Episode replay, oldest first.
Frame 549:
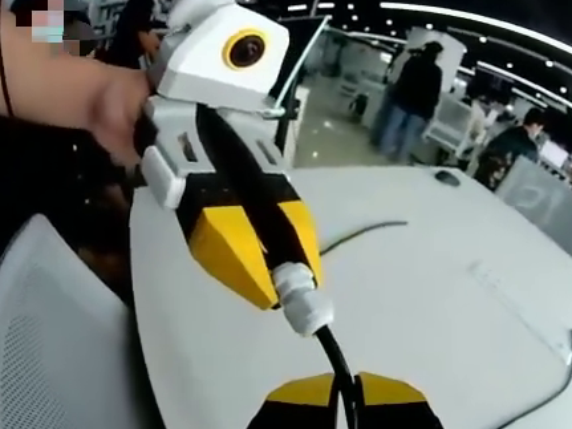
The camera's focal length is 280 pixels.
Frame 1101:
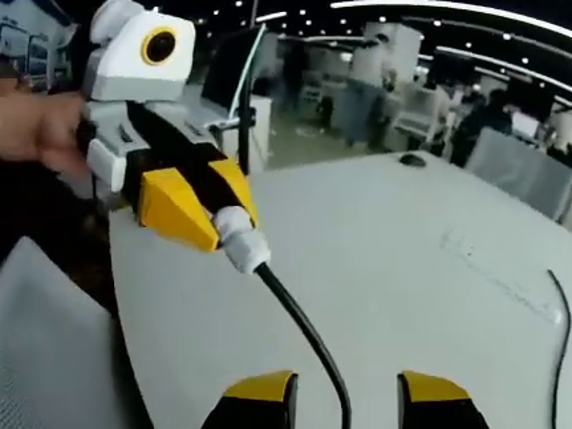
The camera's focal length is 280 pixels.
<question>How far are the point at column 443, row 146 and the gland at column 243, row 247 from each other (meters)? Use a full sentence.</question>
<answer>Measured in 3D, the distance from the point at column 443, row 146 to the gland at column 243, row 247 is 3.281 m.</answer>
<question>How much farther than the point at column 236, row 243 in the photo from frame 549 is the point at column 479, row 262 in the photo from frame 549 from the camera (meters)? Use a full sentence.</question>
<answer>The depth gap between the point at column 236, row 243 in the photo from frame 549 and the farther point at column 479, row 262 in the photo from frame 549 is 0.389 m.</answer>
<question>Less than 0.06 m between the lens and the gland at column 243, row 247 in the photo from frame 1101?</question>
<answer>No</answer>
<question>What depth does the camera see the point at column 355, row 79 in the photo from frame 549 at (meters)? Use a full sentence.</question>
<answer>The picture puts the point at column 355, row 79 in the photo from frame 549 at a depth of 4.383 m.</answer>
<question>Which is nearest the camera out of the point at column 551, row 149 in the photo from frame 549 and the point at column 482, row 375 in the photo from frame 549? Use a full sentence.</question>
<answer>From the camera's viewpoint, the closer of the point at column 551, row 149 in the photo from frame 549 and the point at column 482, row 375 in the photo from frame 549 is the point at column 482, row 375 in the photo from frame 549.</answer>
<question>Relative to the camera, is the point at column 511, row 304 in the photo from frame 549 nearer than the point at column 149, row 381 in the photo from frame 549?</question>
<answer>No</answer>
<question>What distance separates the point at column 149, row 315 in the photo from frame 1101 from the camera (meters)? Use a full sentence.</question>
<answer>The camera depth at the point at column 149, row 315 in the photo from frame 1101 is 0.335 m.</answer>
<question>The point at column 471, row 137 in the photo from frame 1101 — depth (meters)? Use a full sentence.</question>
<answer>From where the picture was taken, the point at column 471, row 137 in the photo from frame 1101 is about 2.055 m away.</answer>
